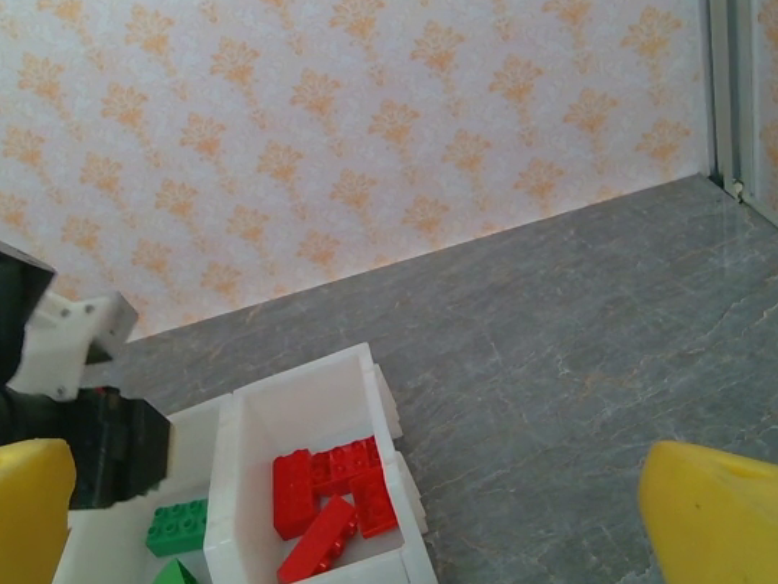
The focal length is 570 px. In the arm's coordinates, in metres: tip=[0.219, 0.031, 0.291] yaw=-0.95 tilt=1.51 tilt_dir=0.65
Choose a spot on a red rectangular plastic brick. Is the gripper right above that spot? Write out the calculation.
Red rectangular plastic brick: at (320, 545)
Going straight down, the gripper lands: below the image
Offset right in the image ~ -0.123 m
Offset up in the image ~ 0.164 m
Image right, in the arm's axes = (cos(yaw), sin(yaw)) = (cos(-0.95), sin(-0.95)) = (0.582, -0.813)
Image up, in the arm's axes = (-sin(yaw), cos(yaw)) = (0.813, 0.582)
Move = offset right * image right + offset up * image up = -0.123 * (0.582, -0.813) + 0.164 * (0.813, 0.582) = (0.062, 0.195) m
Goal = tip + move = (0.219, 0.031) + (0.062, 0.195) = (0.281, 0.226) m
Length of the move = sqrt(0.062**2 + 0.195**2) = 0.205 m
Lined up (within 0.02 m)? 0.205 >= 0.02, so no
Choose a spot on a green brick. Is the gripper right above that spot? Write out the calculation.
Green brick: at (176, 531)
Going straight down, the gripper lands: below the image
Offset right in the image ~ -0.250 m
Offset up in the image ~ 0.209 m
Image right, in the arm's axes = (cos(yaw), sin(yaw)) = (cos(-0.95), sin(-0.95)) = (0.582, -0.813)
Image up, in the arm's axes = (-sin(yaw), cos(yaw)) = (0.813, 0.582)
Move = offset right * image right + offset up * image up = -0.250 * (0.582, -0.813) + 0.209 * (0.813, 0.582) = (0.024, 0.325) m
Goal = tip + move = (0.219, 0.031) + (0.024, 0.325) = (0.243, 0.356) m
Length of the move = sqrt(0.024**2 + 0.325**2) = 0.326 m
Lined up (within 0.02 m)? 0.326 >= 0.02, so no
